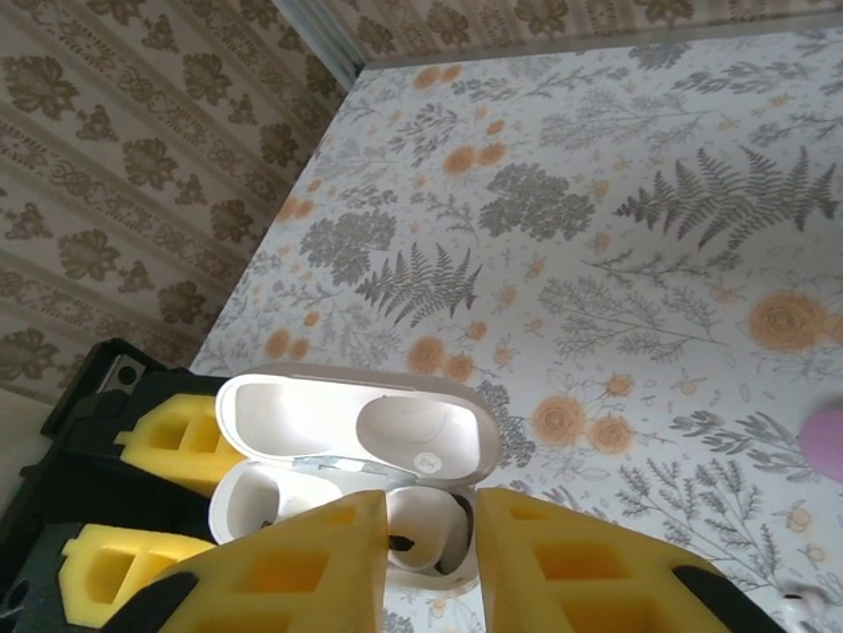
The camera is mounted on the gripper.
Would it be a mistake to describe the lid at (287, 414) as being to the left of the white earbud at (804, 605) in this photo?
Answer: No
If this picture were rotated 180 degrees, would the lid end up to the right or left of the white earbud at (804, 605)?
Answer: Right
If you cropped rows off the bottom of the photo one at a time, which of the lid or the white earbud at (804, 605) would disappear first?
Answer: The white earbud
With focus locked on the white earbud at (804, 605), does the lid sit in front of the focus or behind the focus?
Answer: In front of the focus
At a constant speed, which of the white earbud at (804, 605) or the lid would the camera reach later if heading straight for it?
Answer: The white earbud
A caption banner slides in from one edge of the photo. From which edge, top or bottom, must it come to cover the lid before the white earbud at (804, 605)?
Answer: Top
